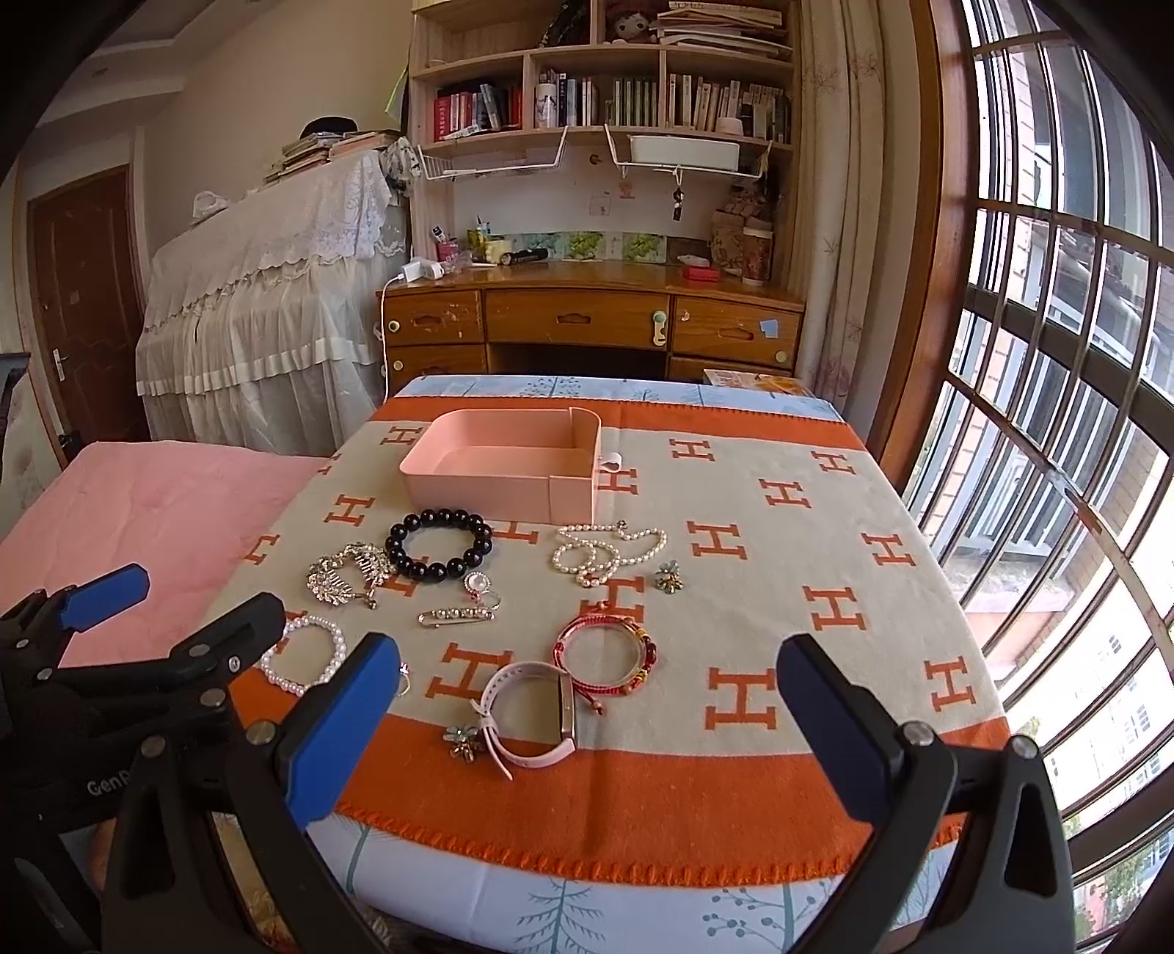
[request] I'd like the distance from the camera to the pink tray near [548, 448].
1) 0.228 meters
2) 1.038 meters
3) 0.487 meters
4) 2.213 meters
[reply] 3)
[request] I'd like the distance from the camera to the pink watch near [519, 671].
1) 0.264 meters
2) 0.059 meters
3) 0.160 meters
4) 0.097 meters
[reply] 1)
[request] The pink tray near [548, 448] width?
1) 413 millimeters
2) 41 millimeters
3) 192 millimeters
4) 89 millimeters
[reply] 3)
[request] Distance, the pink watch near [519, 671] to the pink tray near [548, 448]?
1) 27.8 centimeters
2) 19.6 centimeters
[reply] 1)
